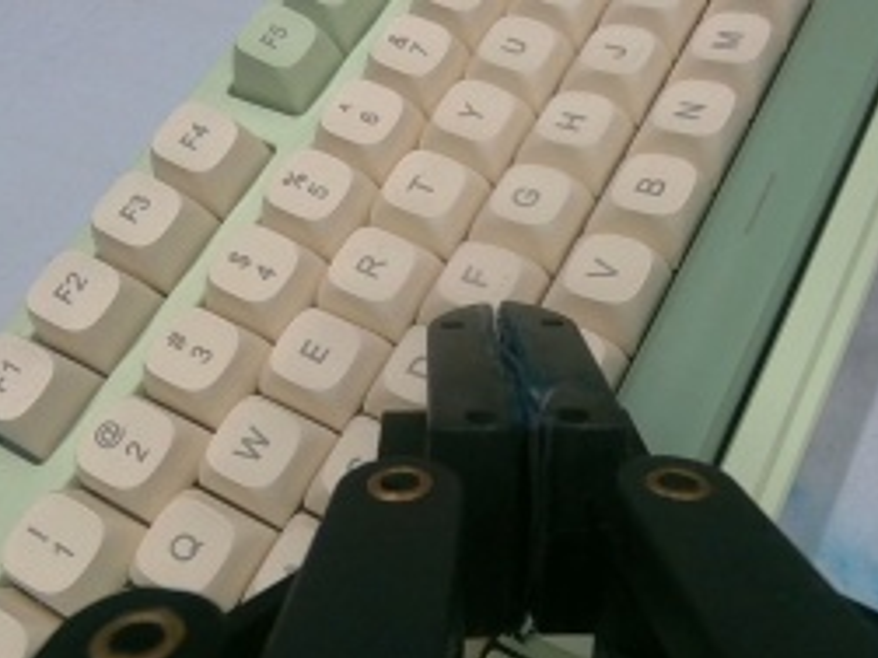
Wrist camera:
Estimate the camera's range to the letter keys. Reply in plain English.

Its depth is about 12.7 cm.

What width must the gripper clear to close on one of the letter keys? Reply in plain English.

It measures about 1.7 cm.

